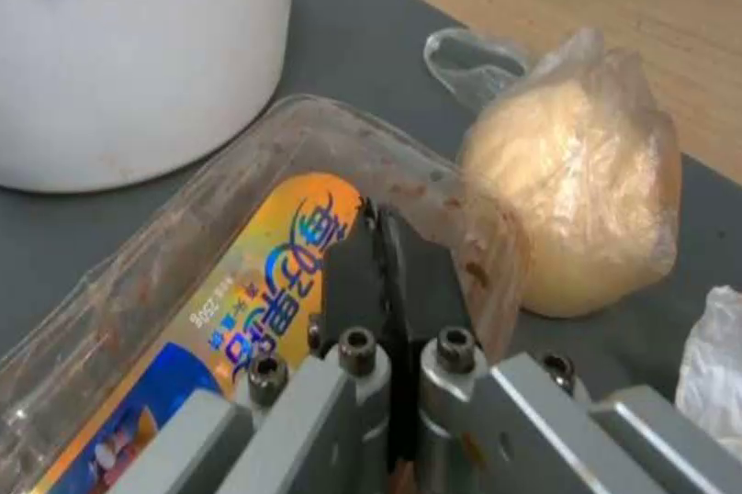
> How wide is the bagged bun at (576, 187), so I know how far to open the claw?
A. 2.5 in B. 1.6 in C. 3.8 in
A. 2.5 in
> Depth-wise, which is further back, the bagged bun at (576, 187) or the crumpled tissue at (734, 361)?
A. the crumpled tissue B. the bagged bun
B. the bagged bun
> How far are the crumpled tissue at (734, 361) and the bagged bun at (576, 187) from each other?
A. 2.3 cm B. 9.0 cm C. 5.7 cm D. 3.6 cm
C. 5.7 cm
